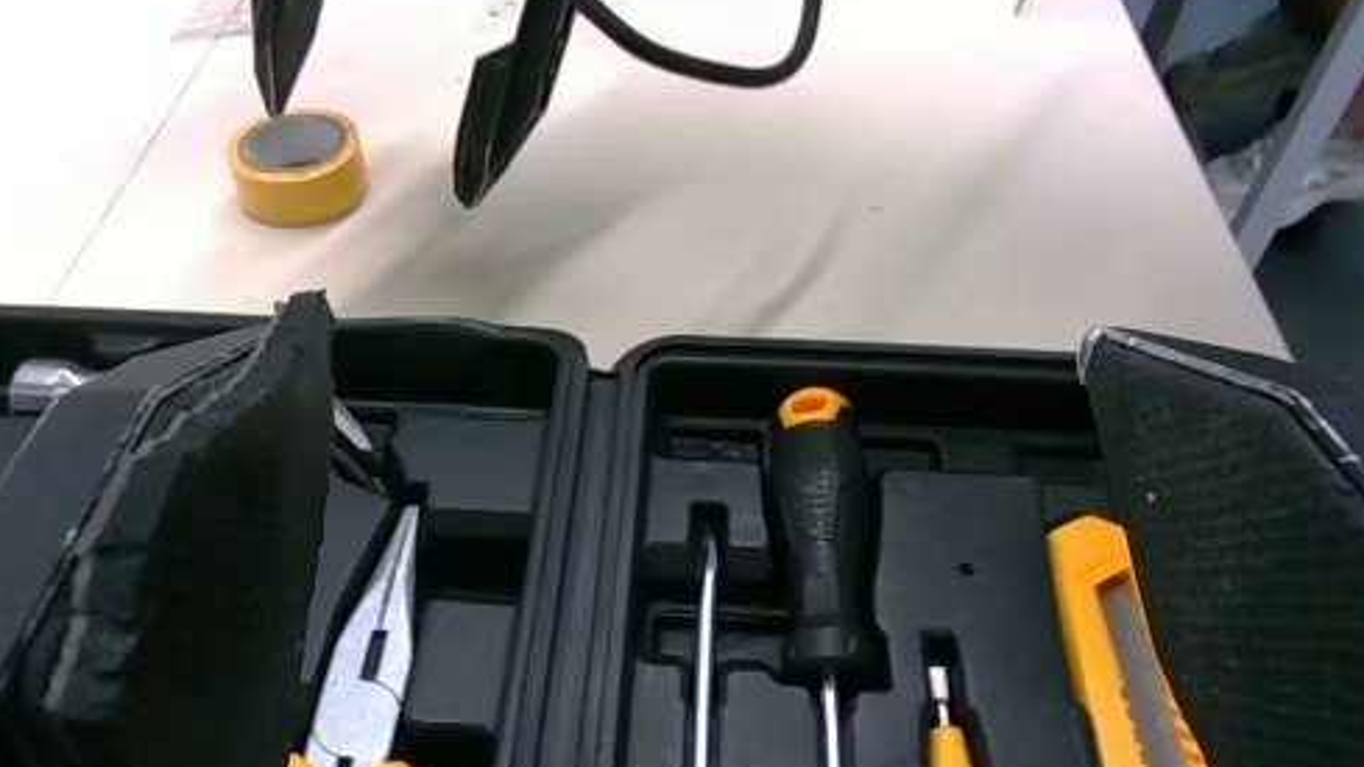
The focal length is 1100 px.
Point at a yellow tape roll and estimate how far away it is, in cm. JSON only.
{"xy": [294, 160], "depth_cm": 40.8}
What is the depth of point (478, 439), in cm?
29.2
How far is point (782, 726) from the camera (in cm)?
22.9
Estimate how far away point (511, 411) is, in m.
0.304
